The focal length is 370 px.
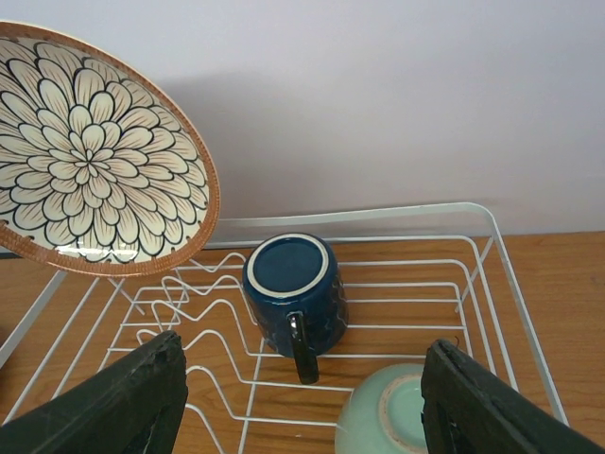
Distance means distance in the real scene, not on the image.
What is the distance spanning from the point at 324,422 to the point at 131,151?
0.273m

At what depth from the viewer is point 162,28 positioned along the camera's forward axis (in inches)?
12.61

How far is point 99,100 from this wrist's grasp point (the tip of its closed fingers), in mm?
223

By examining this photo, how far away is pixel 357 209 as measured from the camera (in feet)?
1.442

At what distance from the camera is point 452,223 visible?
43.5 cm

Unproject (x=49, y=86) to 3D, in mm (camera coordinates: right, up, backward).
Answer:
(-159, 87, -230)

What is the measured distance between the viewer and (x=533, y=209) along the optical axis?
40.5cm

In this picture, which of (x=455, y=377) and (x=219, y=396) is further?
(x=219, y=396)

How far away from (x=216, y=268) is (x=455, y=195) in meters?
0.302

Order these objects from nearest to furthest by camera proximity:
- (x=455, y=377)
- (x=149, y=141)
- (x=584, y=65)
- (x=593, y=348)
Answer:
(x=455, y=377), (x=149, y=141), (x=584, y=65), (x=593, y=348)

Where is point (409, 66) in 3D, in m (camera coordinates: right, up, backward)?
(0.093, 0.136, -0.317)

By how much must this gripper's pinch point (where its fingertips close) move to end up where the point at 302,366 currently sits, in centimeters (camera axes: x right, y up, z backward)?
(-0.2, -8.0, -19.8)

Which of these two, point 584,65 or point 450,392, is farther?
point 584,65

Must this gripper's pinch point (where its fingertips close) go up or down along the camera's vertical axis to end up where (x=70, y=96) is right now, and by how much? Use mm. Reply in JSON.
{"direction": "up", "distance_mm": 115}

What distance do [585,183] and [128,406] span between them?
1.478ft

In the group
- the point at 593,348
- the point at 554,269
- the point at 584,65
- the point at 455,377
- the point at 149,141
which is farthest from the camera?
the point at 554,269

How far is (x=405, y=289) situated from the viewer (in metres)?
0.405

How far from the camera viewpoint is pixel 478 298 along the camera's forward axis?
38.2 cm

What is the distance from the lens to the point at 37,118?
0.248 metres

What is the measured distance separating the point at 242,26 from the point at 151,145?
0.445 feet

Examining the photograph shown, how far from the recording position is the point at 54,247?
305mm

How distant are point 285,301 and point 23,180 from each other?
0.222m

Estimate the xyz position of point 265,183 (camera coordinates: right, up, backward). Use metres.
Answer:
(-0.043, 0.048, -0.430)

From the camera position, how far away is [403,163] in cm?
38.6

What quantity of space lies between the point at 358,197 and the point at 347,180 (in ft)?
0.093

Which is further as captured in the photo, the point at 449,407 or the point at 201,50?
the point at 201,50

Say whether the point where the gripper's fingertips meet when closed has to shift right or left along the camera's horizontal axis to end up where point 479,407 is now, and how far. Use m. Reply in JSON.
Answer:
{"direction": "right", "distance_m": 0.030}
